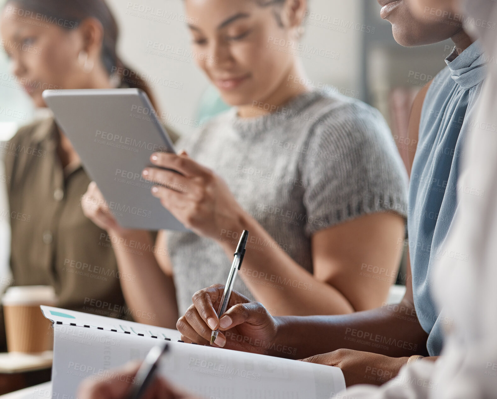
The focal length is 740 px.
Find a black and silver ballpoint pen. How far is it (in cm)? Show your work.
Location: (231, 280)
Edge pixels: (210, 344), (245, 230)
Size in pixels = sqrt((245 - 210)^2 + (344 - 230)^2) = 119 px
Real size: about 14.4 cm
Depth = focal length * real size / size in pixels = 740 * 14.4 / 119 = 89.5 cm
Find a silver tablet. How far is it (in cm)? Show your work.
Location: (116, 149)
Edge pixels: (83, 89), (161, 228)
Size in pixels = sqrt((161 - 83)^2 + (228 - 89)^2) = 159 px
Real size: about 24.3 cm
Depth = focal length * real size / size in pixels = 740 * 24.3 / 159 = 113.1 cm
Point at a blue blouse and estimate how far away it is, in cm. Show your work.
Location: (440, 179)
Edge pixels: (430, 353), (454, 49)
Size in pixels = sqrt((454 - 430)^2 + (353 - 49)^2) = 305 px
Real size: about 35.6 cm
Depth = focal length * real size / size in pixels = 740 * 35.6 / 305 = 86.4 cm
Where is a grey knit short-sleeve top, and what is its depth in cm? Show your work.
Location: (293, 179)
Edge pixels: (167, 247), (386, 125)
Size in pixels = sqrt((386 - 167)^2 + (247 - 125)^2) = 251 px
Real size: about 41.1 cm
Depth = focal length * real size / size in pixels = 740 * 41.1 / 251 = 121.2 cm
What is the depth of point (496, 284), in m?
0.531
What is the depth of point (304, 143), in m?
1.217
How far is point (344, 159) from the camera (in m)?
1.173
